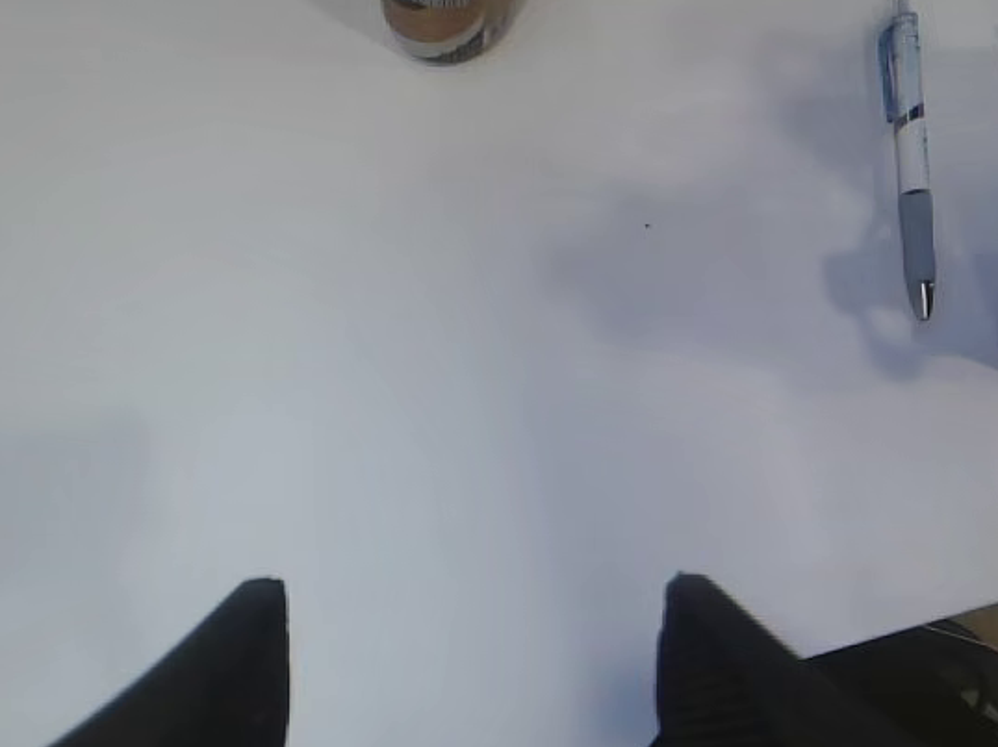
horizontal and vertical gripper correction for the pen at x=898, y=41 ... 18.9 centimeters right, 7.6 centimeters up
in-plane offset from the gripper axis to the coffee bottle ... 0.9 centimeters left, 8.2 centimeters up
the pen at x=898, y=41 approach depth from fingertips ... 33.4 centimeters
